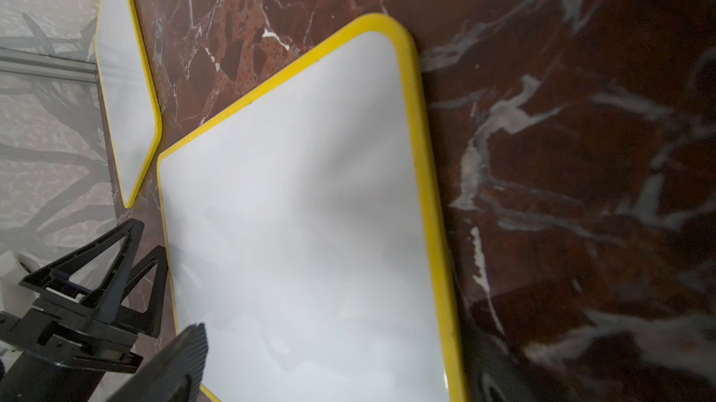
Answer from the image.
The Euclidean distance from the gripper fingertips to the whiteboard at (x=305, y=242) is 5.7 centimetres.
